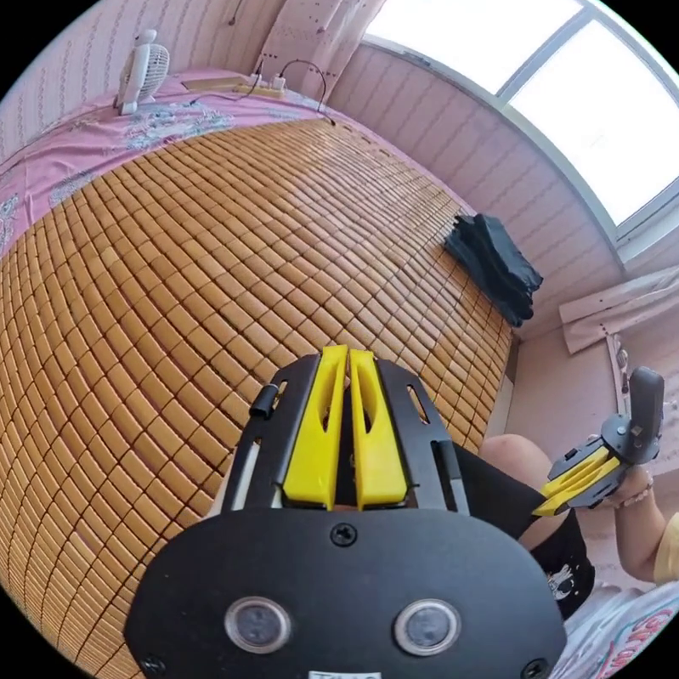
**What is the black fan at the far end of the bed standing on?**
The fan is white, and it stands on pink fabric.

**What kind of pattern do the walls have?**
The walls have a pattern of stripes.

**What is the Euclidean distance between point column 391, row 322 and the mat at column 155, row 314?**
14.3 inches

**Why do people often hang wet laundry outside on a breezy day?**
Moving air carries moisture away, so the laundry dries faster.

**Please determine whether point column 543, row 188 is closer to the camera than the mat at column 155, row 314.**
no

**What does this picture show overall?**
A black and yellow gripper is held over a bed in a pink-walled room, while a seated person holds a similar gripper at the right.

